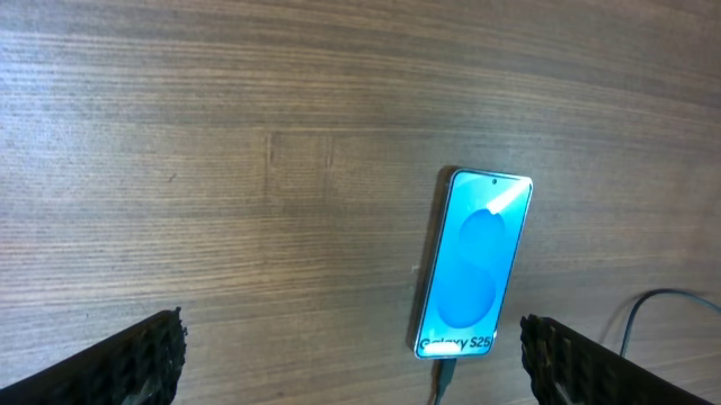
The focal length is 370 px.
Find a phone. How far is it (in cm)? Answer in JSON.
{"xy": [487, 197], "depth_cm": 26.1}
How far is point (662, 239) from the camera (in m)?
0.349
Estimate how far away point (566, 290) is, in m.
0.322
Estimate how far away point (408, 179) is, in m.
0.248
